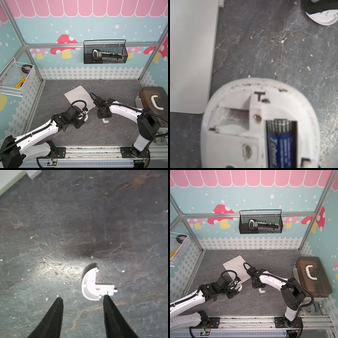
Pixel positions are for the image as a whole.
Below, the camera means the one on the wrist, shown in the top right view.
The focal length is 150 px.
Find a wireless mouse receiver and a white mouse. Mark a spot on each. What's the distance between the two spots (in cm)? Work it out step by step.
Wireless mouse receiver: pixel (222, 1), depth ~ 23.2 cm
White mouse: pixel (259, 141), depth ~ 6.8 cm
Offset in the image plane ~ 15.6 cm
Depth offset = 23.2 - 6.8 = 16.4 cm
Straight-line distance = sqrt(offset in the image plane**2 + depth offset**2) = sqrt(15.6**2 + 16.4**2) = 22.6 cm
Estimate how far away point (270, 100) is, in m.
0.068
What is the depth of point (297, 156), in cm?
6.9
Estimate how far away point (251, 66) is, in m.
0.222
